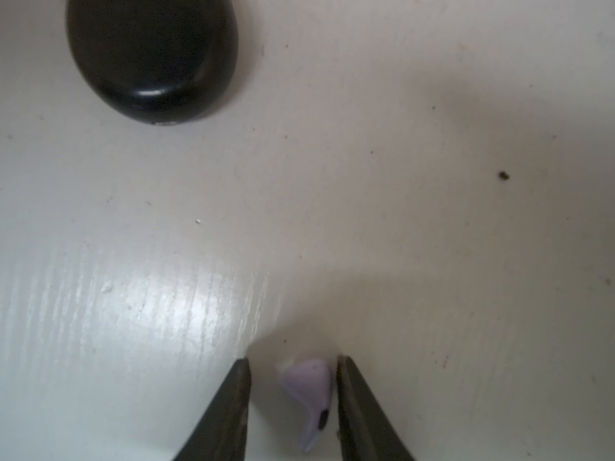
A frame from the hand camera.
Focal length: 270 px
Which one's further back, the spot at <503, 252> or the closed black case at <153, 50>?
spot at <503, 252>
When you look at this photo, can you tell me which of the two, the spot at <184, 101> or the spot at <403, 305>, is positioned farther away from the camera that took it?
spot at <403, 305>
So how far is the spot at <403, 305> from the closed black case at <153, 50>, in millimeters? No need to be exact. Number only.
110
Estimate depth: the spot at <255, 76>. [millimeters] No need to be exact. Number only.
90
What's the distance from my viewpoint to the spot at <459, 210>, in millimeters? No need to be exact. Number only.
98
From the camera, how far is the spot at <126, 235>, in millimeters? No need to be exact. Number only.
92
what is distance of the spot at <245, 140> to the camera
[millimeters] No need to be exact. Number only.
92
If you measured straight from the spot at <459, 210> to the spot at <126, 235> with a ruler, what would you get, in millimeters? No need to be exact. Number only.
118
